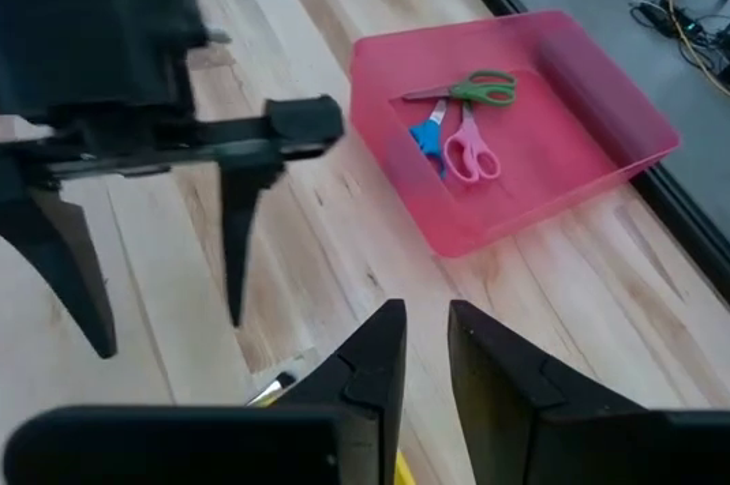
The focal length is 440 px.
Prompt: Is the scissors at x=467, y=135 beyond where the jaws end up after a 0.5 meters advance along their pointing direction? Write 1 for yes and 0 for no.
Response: 0

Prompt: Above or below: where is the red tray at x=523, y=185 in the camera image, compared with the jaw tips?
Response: above

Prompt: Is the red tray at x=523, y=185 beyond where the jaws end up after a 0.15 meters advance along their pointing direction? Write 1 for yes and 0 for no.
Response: 1

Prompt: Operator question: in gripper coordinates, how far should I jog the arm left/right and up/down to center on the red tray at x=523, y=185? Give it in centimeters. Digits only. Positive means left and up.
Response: -11.6, -4.0

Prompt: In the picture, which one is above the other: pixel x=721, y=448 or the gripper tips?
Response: the gripper tips

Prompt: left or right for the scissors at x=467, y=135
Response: right

